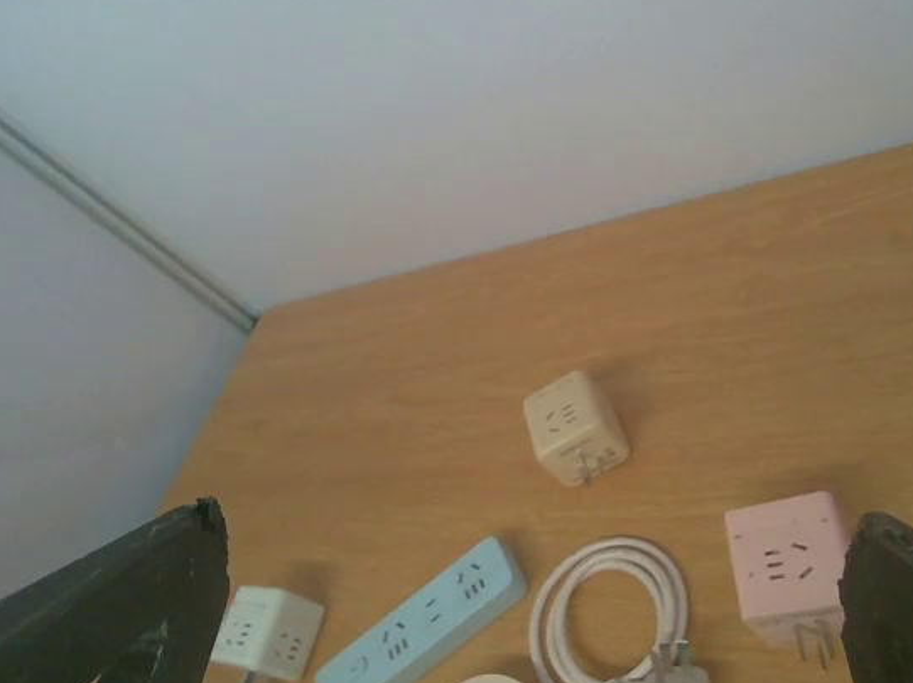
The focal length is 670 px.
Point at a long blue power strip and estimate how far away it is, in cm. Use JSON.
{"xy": [483, 584], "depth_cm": 46.3}
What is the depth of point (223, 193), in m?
0.769
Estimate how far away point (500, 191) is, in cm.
68.7
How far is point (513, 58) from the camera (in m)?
0.556
